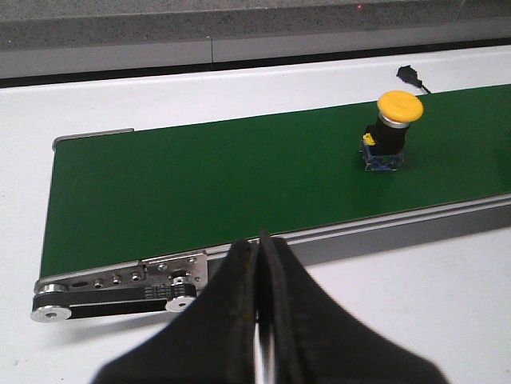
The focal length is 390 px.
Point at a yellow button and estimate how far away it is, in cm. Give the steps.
Pixel: (400, 106)
Endpoints: (378, 106), (422, 106)
Span in pixels = 422 − 378 = 44 px
Actual span ≈ 3.7 cm
Distance = focal length × actual span ÷ span in pixels = 390 × 3.7 ÷ 44 = 32.8 cm
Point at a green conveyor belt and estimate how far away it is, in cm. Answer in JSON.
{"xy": [144, 194], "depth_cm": 35.6}
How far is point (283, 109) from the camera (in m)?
0.540
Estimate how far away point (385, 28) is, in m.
0.598
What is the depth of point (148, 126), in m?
0.507
